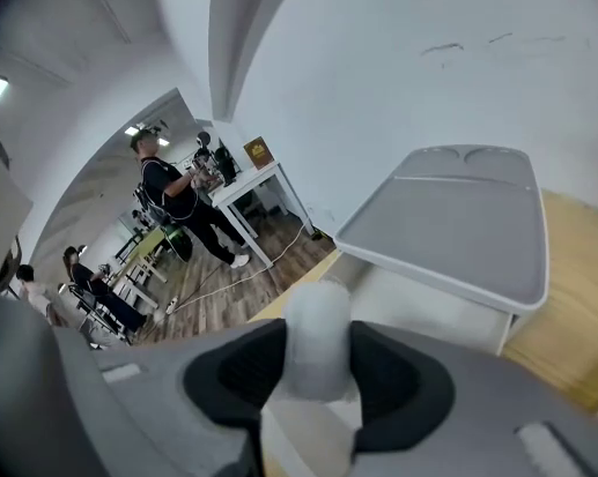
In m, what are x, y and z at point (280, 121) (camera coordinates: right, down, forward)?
(-0.115, -0.645, 0.861)

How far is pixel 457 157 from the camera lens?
0.18 meters

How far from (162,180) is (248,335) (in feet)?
5.55

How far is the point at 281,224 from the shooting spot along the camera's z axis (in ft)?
7.20

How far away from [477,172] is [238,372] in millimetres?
287

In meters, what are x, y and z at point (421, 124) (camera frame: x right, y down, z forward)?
(0.266, -0.257, 0.288)

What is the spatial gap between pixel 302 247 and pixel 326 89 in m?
1.31

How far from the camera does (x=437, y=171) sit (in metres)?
0.18

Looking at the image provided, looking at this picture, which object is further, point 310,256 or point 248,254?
point 248,254

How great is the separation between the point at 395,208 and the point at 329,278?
11.2 cm

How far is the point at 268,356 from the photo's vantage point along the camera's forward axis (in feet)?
0.29

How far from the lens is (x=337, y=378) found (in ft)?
0.30

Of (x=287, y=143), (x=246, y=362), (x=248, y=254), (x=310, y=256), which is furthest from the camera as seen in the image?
(x=248, y=254)

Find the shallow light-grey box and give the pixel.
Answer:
(415, 306)

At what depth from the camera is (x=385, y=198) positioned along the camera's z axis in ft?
0.67

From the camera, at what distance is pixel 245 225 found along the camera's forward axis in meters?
2.19

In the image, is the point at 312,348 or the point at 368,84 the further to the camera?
the point at 368,84

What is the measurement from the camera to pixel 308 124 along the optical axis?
667 mm
